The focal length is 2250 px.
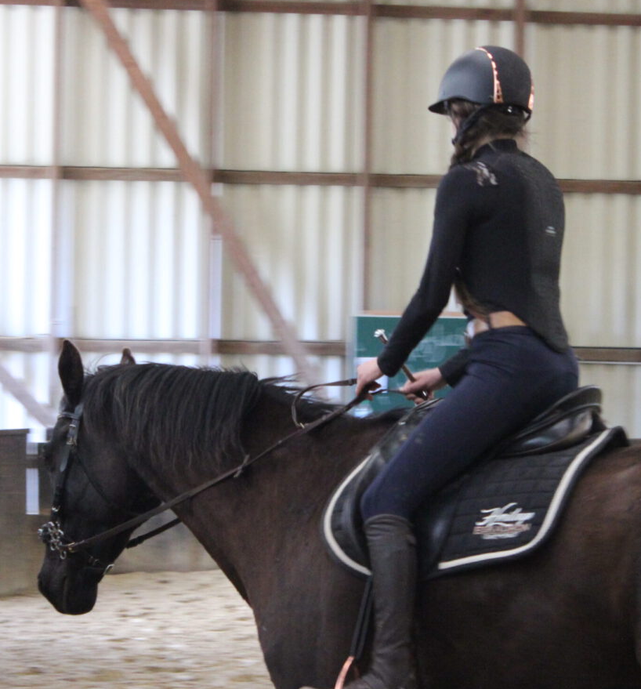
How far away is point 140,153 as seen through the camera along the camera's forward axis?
22.0 m

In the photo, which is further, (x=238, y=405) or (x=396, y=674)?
(x=238, y=405)

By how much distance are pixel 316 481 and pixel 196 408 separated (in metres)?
0.54

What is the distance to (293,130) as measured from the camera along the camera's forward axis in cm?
2212

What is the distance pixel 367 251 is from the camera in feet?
72.6

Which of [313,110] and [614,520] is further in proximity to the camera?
[313,110]

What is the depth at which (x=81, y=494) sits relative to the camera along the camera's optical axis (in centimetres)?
736

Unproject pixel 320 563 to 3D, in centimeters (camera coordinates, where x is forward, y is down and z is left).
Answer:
(619, 60, 0)

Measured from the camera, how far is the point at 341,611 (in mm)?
6005

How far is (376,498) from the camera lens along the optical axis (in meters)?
5.92

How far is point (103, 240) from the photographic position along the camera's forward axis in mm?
22134

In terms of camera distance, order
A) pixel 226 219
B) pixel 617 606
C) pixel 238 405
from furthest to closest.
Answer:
pixel 226 219 > pixel 238 405 > pixel 617 606

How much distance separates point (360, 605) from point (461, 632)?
31 centimetres

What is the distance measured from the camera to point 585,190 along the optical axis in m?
22.4

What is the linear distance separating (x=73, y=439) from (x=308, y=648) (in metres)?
1.53

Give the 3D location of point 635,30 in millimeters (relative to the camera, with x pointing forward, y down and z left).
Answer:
(22337, -3116, -3120)

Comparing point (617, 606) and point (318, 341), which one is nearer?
point (617, 606)

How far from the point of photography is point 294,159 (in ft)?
72.8

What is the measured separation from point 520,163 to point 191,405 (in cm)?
154

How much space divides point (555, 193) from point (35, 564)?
11254 millimetres

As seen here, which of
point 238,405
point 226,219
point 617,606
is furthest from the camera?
point 226,219

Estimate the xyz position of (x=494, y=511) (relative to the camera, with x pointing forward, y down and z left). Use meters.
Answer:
(5.70, 0.42, -0.44)

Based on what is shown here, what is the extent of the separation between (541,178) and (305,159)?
16223 mm
